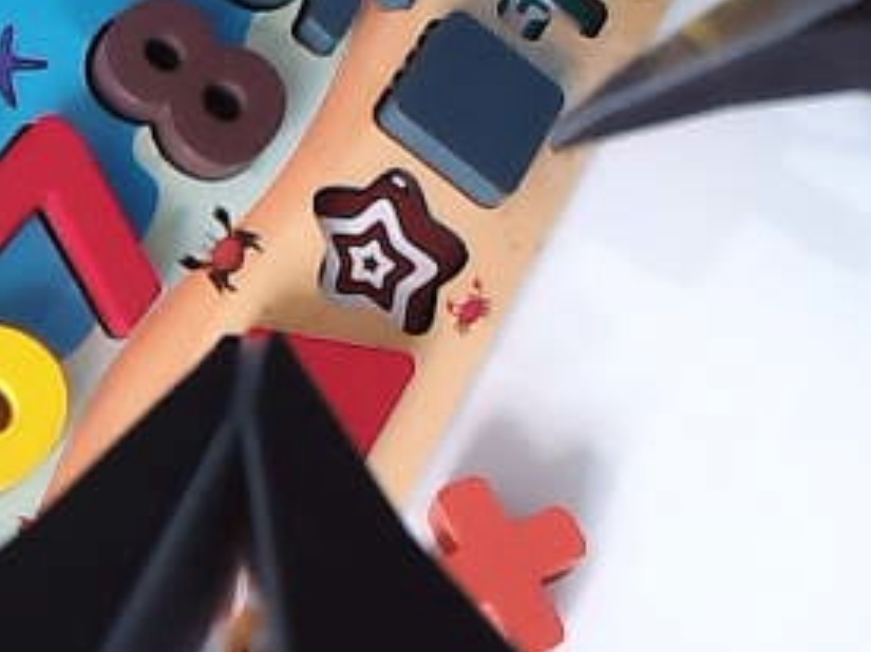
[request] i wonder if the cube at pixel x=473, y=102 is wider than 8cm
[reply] No
